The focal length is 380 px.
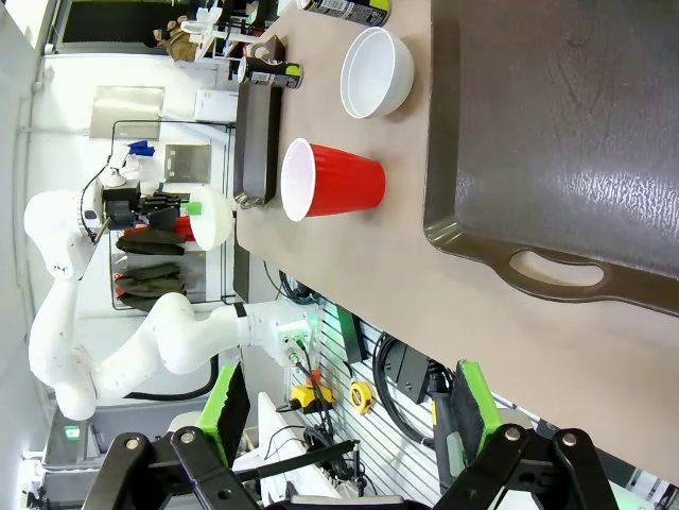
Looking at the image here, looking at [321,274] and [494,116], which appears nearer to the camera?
[494,116]

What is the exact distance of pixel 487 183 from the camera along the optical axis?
1.078ft

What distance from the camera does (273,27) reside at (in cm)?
81.5

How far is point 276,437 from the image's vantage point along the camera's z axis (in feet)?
3.50

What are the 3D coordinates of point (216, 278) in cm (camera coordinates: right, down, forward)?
(-149.2, 18.6, 448.1)

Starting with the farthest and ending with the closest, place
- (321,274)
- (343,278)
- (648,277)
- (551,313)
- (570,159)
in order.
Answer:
(321,274) → (343,278) → (551,313) → (570,159) → (648,277)

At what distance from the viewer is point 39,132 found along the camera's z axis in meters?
3.31

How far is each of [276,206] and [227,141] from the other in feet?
12.66

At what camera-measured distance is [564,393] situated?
0.866ft

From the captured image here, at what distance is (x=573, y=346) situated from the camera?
26.0 cm

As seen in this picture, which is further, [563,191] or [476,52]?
[476,52]

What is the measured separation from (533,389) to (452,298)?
0.13m

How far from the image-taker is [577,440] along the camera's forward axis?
0.09 metres

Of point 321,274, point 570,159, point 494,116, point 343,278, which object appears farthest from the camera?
point 321,274

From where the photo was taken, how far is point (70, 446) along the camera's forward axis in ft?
10.59

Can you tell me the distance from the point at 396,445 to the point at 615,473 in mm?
461

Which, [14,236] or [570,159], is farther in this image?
[14,236]

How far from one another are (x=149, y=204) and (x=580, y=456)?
70.0cm

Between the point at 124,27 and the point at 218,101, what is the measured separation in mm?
1769

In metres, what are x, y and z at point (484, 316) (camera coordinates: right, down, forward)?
(0.135, 0.050, 0.344)

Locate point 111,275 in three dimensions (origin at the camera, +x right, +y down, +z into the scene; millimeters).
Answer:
(-2690, 144, 3979)

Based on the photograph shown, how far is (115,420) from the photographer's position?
401.8 cm

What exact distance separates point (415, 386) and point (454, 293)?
0.32m
